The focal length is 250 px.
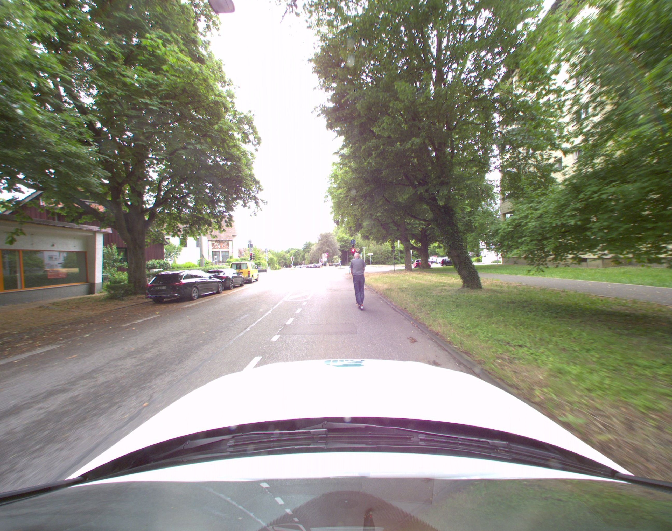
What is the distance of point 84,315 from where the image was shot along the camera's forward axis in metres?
8.64

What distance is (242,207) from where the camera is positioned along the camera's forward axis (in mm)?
12239

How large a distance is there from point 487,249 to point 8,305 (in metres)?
19.4

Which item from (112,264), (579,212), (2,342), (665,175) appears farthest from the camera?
(112,264)

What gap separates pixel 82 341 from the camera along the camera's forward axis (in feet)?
17.8

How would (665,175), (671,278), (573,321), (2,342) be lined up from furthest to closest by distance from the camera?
1. (671,278)
2. (2,342)
3. (573,321)
4. (665,175)

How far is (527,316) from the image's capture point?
5.38 meters

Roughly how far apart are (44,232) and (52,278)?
3963 millimetres

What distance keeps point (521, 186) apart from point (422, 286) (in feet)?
20.2

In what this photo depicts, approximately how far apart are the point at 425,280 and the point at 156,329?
12.1 m

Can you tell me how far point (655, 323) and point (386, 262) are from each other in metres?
56.5

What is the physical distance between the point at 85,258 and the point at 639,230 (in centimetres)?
2313

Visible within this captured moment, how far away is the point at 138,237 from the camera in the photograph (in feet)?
41.0

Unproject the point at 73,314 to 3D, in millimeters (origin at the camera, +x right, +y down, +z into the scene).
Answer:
(-9446, 1776, 8895)

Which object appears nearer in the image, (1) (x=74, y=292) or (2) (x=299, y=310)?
(2) (x=299, y=310)

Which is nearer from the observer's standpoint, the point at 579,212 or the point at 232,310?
the point at 579,212

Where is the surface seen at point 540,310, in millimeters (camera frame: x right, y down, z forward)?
(4621, 1067, 5805)

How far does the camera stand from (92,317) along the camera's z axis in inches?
329

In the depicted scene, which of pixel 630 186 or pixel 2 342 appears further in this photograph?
pixel 2 342

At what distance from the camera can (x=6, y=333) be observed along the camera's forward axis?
21.3ft

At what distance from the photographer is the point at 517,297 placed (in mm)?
7535

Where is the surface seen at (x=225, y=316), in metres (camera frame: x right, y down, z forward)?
(-3.48, 1.56, 7.61)

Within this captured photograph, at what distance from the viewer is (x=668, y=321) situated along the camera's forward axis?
456 centimetres
